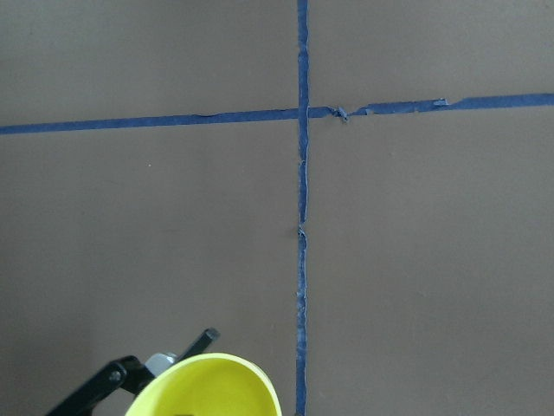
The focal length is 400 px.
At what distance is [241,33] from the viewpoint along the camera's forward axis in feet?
1.288

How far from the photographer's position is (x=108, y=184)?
0.436 meters

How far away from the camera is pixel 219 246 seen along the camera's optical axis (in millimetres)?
402

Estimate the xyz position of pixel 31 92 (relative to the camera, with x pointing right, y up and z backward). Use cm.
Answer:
(-28.6, 13.3, -46.2)

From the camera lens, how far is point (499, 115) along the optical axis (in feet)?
1.092

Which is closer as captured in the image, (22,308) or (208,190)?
(208,190)

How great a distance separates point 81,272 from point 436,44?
428mm

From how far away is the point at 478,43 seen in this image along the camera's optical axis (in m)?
0.336

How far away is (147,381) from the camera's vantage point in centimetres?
22.7

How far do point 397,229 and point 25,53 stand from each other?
1.509 ft

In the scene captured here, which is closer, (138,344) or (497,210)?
(497,210)

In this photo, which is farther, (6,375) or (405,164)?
(6,375)

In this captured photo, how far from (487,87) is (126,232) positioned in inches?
14.75

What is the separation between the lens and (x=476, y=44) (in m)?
0.337

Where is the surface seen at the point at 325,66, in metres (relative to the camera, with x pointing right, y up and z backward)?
(0.044, 0.130, -0.371)

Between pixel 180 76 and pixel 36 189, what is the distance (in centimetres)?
21.8

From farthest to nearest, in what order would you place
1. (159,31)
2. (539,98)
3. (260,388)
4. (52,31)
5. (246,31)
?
1. (52,31)
2. (159,31)
3. (246,31)
4. (539,98)
5. (260,388)

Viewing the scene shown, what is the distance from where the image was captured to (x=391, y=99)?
0.356 metres

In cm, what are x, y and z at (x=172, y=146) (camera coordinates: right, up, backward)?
(-10.9, 6.2, -41.4)

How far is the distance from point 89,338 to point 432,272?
1.209 feet

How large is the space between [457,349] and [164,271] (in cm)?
28.9

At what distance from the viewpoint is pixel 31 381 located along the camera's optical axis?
467 mm

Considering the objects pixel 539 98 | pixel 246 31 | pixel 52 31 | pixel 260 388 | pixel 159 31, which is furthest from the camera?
pixel 52 31
